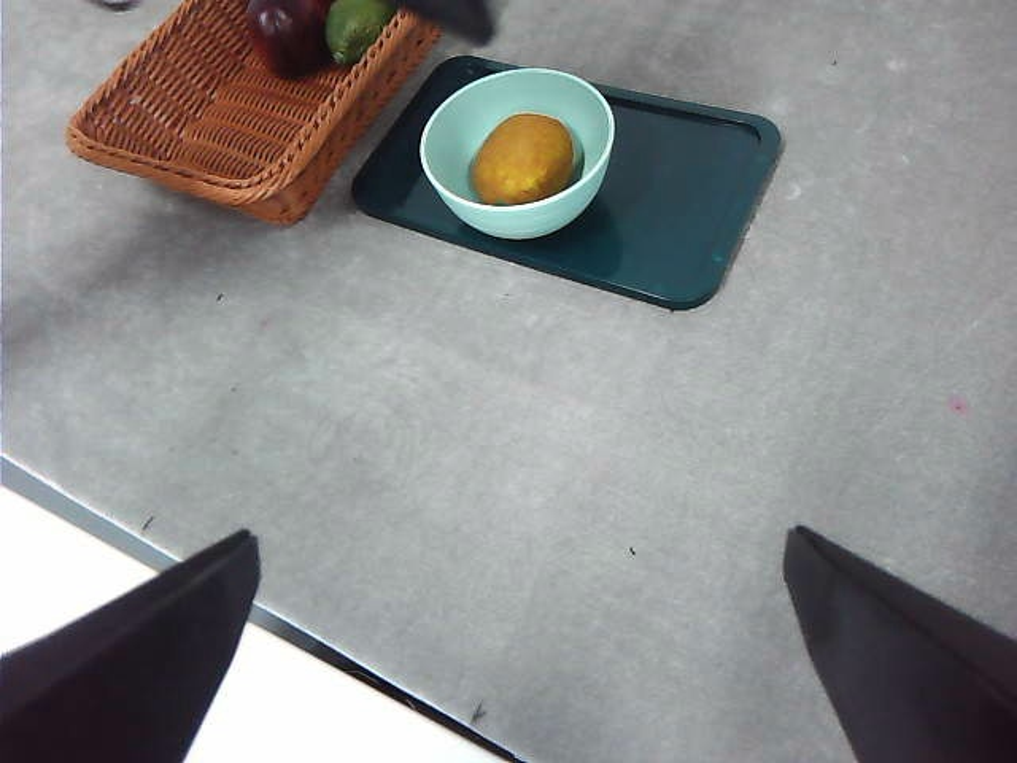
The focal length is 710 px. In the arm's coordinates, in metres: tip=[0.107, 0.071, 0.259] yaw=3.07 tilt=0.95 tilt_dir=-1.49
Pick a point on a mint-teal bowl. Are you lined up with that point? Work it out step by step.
Mint-teal bowl: pixel (525, 220)
Spot straight below the gripper: (624, 726)
Gap right in the image ≈ -0.036 m
Gap up in the image ≈ 0.264 m
Image right, in the arm's axes = (cos(yaw), sin(yaw)) = (cos(3.07), sin(3.07)) = (-0.997, 0.072)
Image up, in the arm's axes = (-sin(yaw), cos(yaw)) = (-0.072, -0.997)
Move = gap right * image right + gap up * image up = -0.036 * (-0.997, 0.072) + 0.264 * (-0.072, -0.997) = (0.017, -0.266) m
New position = tip + move = (0.107, 0.071) + (0.017, -0.266) = (0.124, -0.195) m
Length of the move = sqrt(0.017^2 + (-0.266)^2) = 0.267 m
Lined up (within 0.02 m)? 0.267 >= 0.02, so no
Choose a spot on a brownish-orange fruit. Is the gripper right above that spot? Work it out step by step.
Brownish-orange fruit: pixel (523, 156)
Spot straight below the gripper: (624, 726)
Gap right in the image ≈ -0.036 m
Gap up in the image ≈ 0.312 m
Image right, in the arm's axes = (cos(yaw), sin(yaw)) = (cos(3.07), sin(3.07)) = (-0.997, 0.072)
Image up, in the arm's axes = (-sin(yaw), cos(yaw)) = (-0.072, -0.997)
Move = gap right * image right + gap up * image up = -0.036 * (-0.997, 0.072) + 0.312 * (-0.072, -0.997) = (0.013, -0.314) m
New position = tip + move = (0.107, 0.071) + (0.013, -0.314) = (0.120, -0.243) m
Length of the move = sqrt(0.013^2 + (-0.314)^2) = 0.314 m
Lined up (within 0.02 m)? 0.314 >= 0.02, so no
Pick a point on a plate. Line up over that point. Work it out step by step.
Plate: pixel (684, 191)
Spot straight below the gripper: (624, 726)
Gap right in the image ≈ 0.062 m
Gap up in the image ≈ 0.316 m
Image right, in the arm's axes = (cos(yaw), sin(yaw)) = (cos(3.07), sin(3.07)) = (-0.997, 0.072)
Image up, in the arm's axes = (-sin(yaw), cos(yaw)) = (-0.072, -0.997)
Move = gap right * image right + gap up * image up = 0.062 * (-0.997, 0.072) + 0.316 * (-0.072, -0.997) = (-0.085, -0.311) m
New position = tip + move = (0.107, 0.071) + (-0.085, -0.311) = (0.022, -0.240) m
Length of the move = sqrt((-0.085)^2 + (-0.311)^2) = 0.322 m
Already lined up (within 0.02 m)? 0.322 >= 0.02, so no
